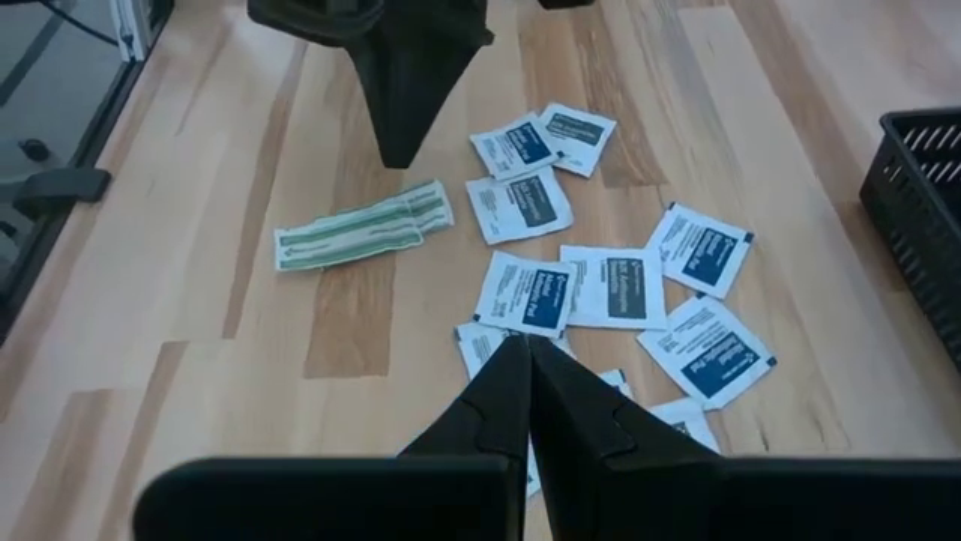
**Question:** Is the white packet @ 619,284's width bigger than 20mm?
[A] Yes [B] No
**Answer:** [A]

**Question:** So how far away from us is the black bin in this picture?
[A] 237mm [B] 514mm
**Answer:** [A]

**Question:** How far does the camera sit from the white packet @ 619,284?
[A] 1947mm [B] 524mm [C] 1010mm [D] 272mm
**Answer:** [D]

